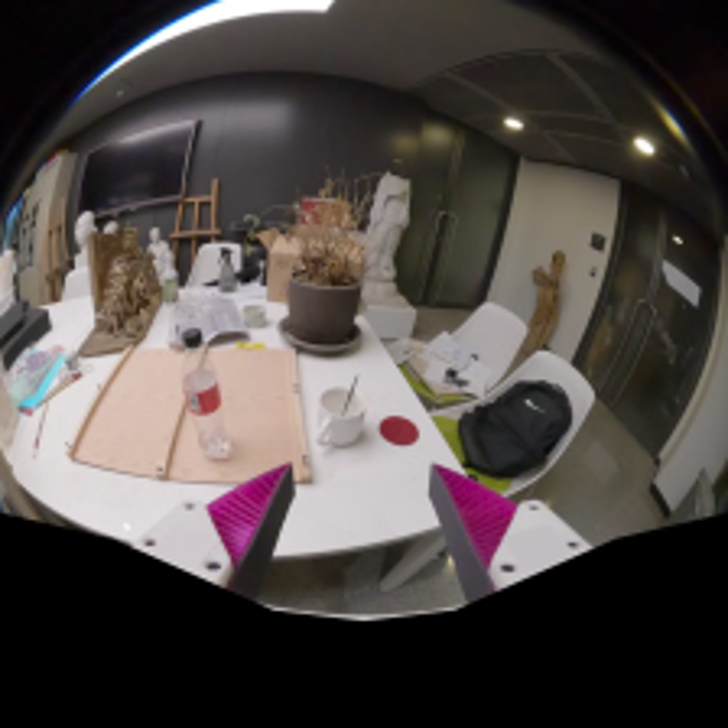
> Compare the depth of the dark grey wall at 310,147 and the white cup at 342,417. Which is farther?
Probably the dark grey wall.
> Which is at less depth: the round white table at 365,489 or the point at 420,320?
The nearer one is the round white table at 365,489.
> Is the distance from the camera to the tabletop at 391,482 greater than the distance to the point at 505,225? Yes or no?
No
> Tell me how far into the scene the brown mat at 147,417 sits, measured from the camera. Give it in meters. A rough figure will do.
About 0.47 meters.
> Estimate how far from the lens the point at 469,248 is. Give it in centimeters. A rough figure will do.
Somewhere near 351 centimeters.
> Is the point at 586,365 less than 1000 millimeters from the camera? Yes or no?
No
